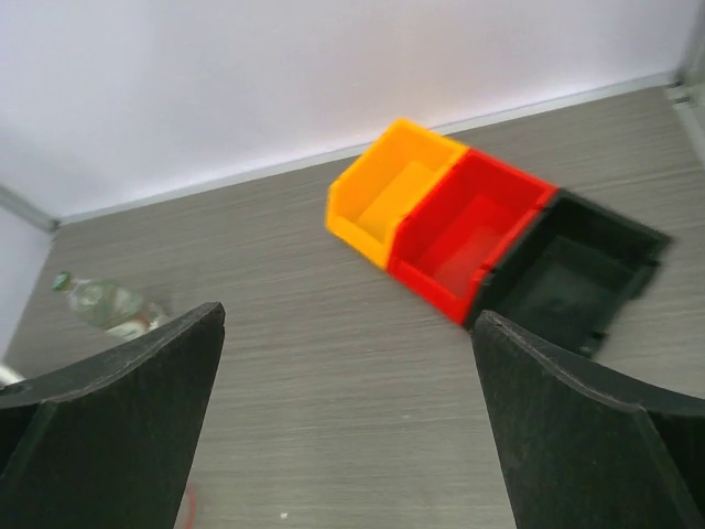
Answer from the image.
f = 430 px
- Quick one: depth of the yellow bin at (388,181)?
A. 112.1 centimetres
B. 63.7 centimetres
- B. 63.7 centimetres
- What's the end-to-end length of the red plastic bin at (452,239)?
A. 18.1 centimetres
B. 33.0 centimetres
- A. 18.1 centimetres
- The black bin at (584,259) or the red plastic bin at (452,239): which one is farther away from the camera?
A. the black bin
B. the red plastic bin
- B. the red plastic bin
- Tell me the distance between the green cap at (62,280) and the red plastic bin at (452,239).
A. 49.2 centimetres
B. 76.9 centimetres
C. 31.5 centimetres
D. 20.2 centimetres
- A. 49.2 centimetres
